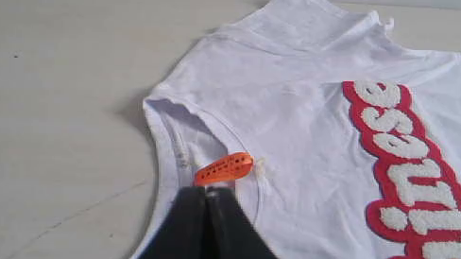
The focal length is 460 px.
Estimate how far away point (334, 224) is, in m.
0.34
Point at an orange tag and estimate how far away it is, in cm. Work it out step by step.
Pixel: (224, 168)
Edge pixels: (193, 180), (254, 159)
Span in pixels = √((254 − 193)² + (180 − 159)²) = 65 px
Actual span ≈ 4.9 cm
Depth = focal length × actual span / span in pixels = 460 × 4.9 / 65 = 34.7 cm
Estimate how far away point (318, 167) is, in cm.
38.7
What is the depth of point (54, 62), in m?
0.50
